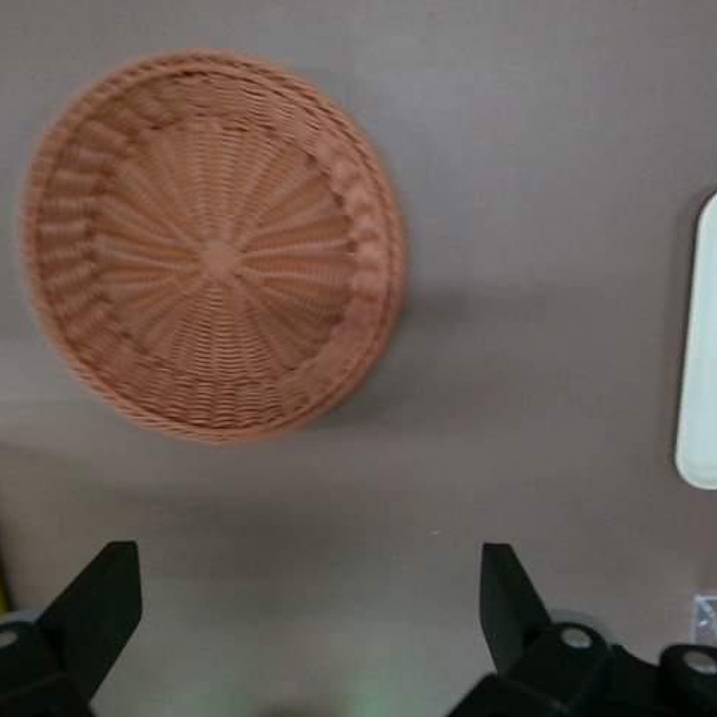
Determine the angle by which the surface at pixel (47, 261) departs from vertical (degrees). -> 31°
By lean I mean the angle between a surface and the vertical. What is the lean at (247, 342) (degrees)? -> 87°
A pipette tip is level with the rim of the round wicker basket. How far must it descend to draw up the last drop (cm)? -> 4.5 cm
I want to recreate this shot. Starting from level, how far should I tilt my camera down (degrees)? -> 73°
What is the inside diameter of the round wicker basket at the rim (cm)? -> 27.6 cm
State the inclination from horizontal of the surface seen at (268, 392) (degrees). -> 49°
